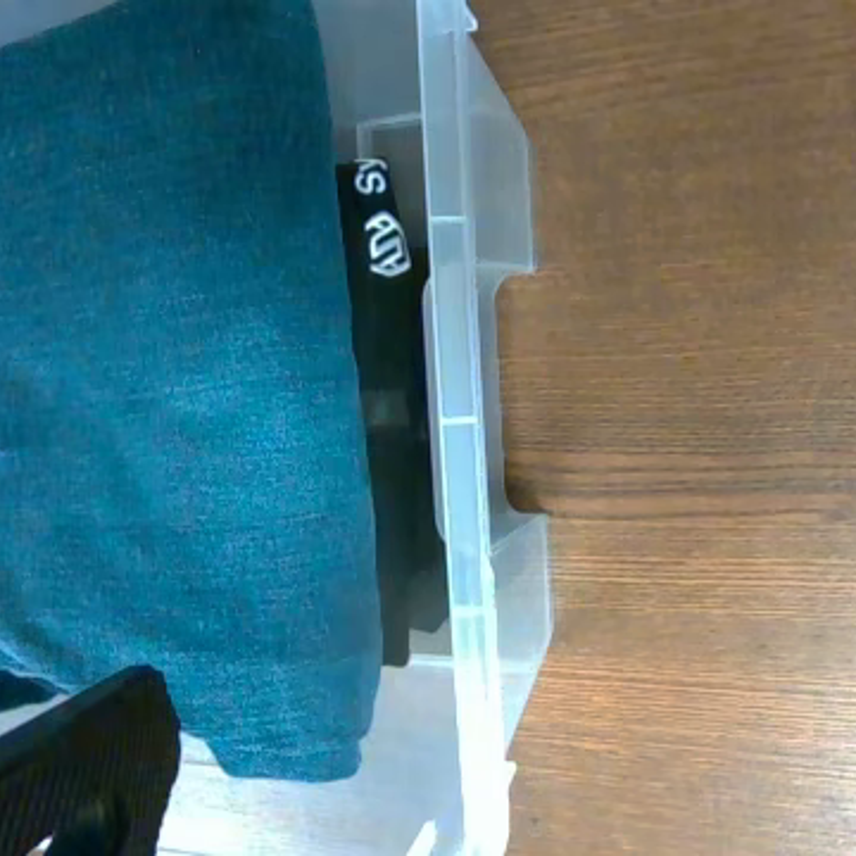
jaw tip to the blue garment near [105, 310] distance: 201 mm
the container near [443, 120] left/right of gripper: left
